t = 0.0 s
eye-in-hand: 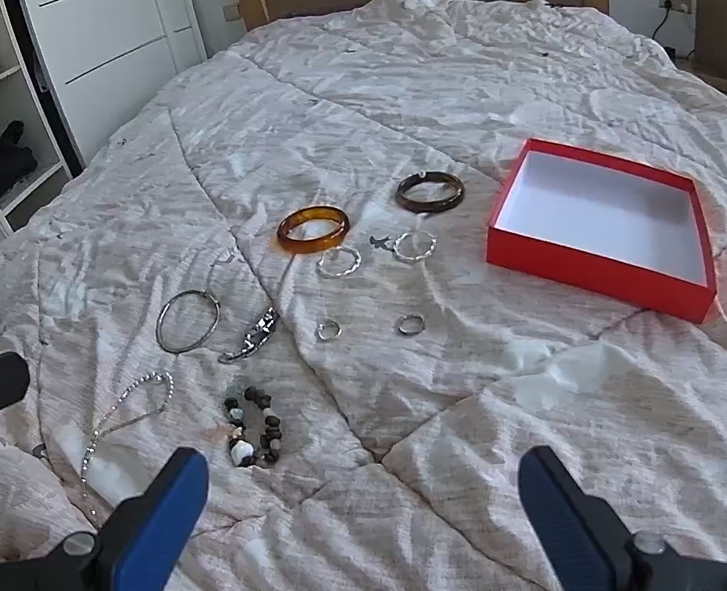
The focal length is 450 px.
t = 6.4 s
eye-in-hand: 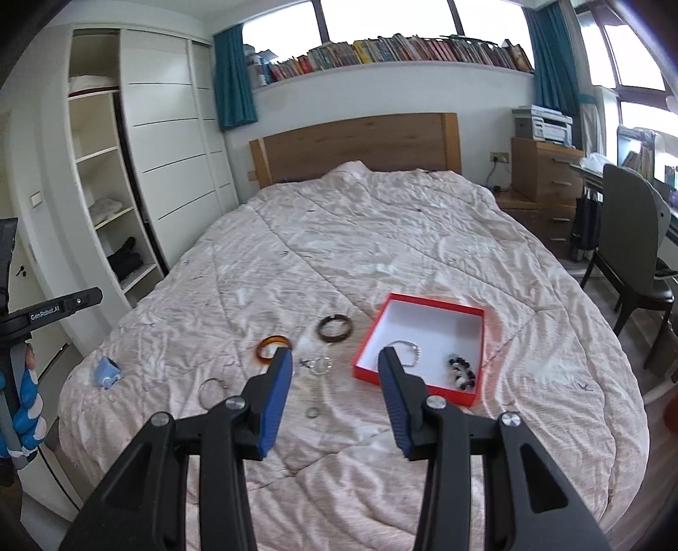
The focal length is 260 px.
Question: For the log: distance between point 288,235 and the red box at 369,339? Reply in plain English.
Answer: My estimate is 69.8 centimeters.

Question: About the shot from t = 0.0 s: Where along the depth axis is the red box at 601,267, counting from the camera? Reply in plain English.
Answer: Somewhere near 32.1 centimeters.

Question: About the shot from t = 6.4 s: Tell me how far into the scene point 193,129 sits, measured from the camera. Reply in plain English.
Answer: 139.8 centimeters, roughly.

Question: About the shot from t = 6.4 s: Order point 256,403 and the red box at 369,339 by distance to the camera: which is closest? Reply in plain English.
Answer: The nearer one is point 256,403.

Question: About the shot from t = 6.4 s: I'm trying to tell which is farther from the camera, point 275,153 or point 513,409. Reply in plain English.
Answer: Looks like point 275,153.

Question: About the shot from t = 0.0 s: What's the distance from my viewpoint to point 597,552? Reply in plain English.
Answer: About 6.5 centimeters from the camera.

